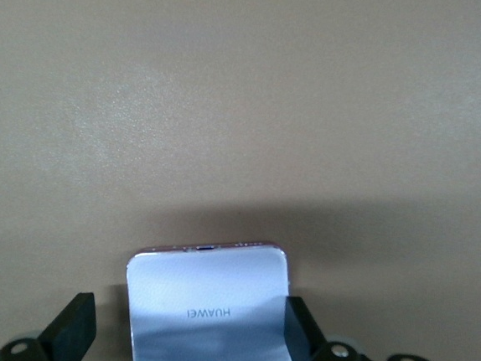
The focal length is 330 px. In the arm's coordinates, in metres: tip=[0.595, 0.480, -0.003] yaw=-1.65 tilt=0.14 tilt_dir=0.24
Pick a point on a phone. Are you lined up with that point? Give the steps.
Phone: at (209, 310)
Spot straight below the gripper: (193, 303)
Gap right in the image ≈ 0.009 m
Gap up in the image ≈ 0.004 m
Image right, in the arm's axes = (cos(yaw), sin(yaw)) = (cos(-1.65), sin(-1.65)) = (-0.079, -0.997)
Image up, in the arm's axes = (-sin(yaw), cos(yaw)) = (0.997, -0.079)
Move = gap right × image right + gap up × image up = 0.009 × (-0.079, -0.997) + 0.004 × (0.997, -0.079) = (0.003, -0.009) m
Target = tip + move = (0.595, 0.480) + (0.003, -0.009) = (0.598, 0.471) m
Distance to move = √(0.003² + (-0.009)²) = 0.009 m
Lined up (within 0.02 m)? 0.009 < 0.02, so yes
